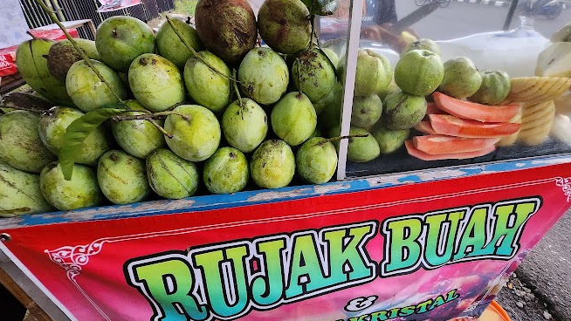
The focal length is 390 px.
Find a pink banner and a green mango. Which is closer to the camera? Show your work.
Pink banner: at (295, 283), depth ≈ 57.4 cm
Green mango: at (40, 71), depth ≈ 51.5 cm
Depths: 51.5 < 57.4
Answer: green mango
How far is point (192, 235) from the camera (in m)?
0.502
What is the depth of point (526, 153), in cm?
65.5
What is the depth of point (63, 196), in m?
0.467
